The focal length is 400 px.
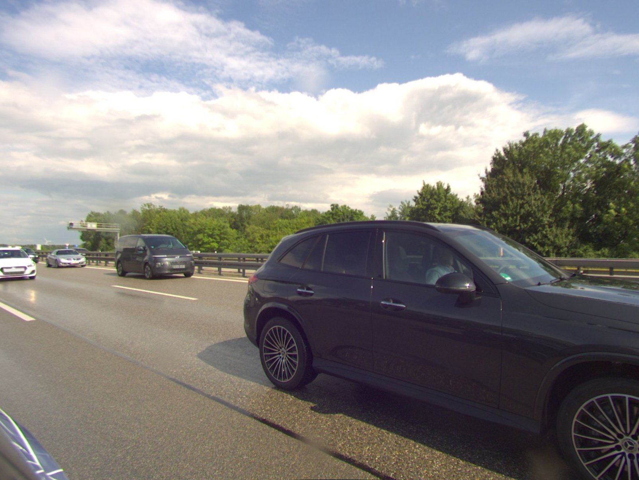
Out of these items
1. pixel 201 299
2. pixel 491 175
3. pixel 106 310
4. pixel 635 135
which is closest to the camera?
pixel 106 310

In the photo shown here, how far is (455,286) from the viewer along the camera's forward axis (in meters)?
4.42

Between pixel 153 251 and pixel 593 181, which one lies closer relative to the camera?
pixel 153 251

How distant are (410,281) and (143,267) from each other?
16187 millimetres

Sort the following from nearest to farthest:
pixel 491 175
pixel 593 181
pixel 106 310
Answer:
pixel 106 310 < pixel 593 181 < pixel 491 175

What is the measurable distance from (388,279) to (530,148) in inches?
1383

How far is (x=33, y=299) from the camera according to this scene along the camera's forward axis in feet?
38.6

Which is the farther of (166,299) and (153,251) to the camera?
(153,251)

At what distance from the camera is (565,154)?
101 ft

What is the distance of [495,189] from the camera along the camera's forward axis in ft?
108

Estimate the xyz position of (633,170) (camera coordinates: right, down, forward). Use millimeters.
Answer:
(26024, -5562, 31729)

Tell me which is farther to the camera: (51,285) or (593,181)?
(593,181)

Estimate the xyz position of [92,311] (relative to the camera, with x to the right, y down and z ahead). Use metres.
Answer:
(-5.06, 1.56, 9.17)

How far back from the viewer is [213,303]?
394 inches

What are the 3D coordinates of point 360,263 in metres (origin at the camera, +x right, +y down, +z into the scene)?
(0.37, 0.20, 3.56)

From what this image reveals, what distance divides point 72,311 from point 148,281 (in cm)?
773

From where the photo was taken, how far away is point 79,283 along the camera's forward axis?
16485 mm

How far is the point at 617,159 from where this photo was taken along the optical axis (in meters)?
30.0

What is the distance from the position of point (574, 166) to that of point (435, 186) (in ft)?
40.3

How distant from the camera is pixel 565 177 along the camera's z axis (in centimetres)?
3058

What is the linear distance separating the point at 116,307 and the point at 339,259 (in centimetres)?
742

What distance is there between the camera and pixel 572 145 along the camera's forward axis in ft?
106

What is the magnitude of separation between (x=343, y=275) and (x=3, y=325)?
757 centimetres
